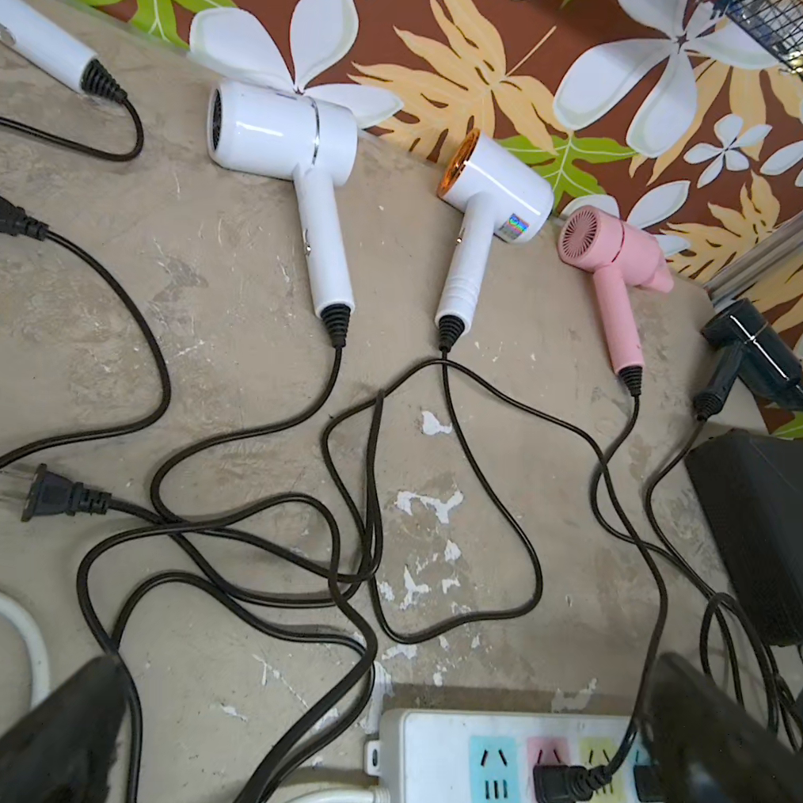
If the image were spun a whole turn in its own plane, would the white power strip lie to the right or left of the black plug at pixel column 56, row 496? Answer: Right.
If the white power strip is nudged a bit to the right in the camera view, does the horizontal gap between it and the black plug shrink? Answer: No.
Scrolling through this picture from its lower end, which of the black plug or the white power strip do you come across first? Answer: The white power strip.
